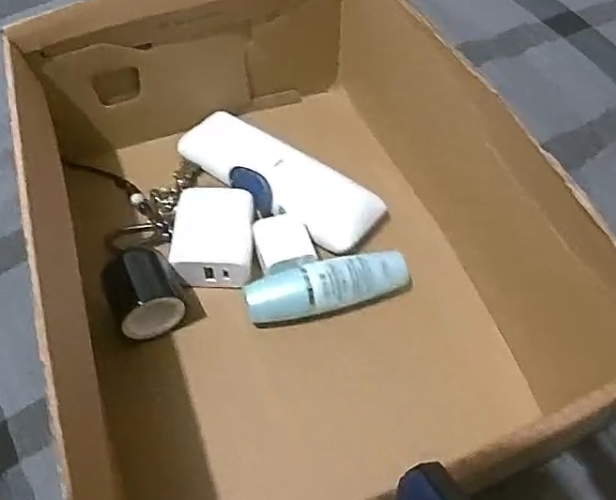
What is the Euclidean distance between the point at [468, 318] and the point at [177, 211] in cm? approx. 18 cm
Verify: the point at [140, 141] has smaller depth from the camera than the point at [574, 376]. no
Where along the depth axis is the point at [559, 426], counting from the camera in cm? approx. 17 cm
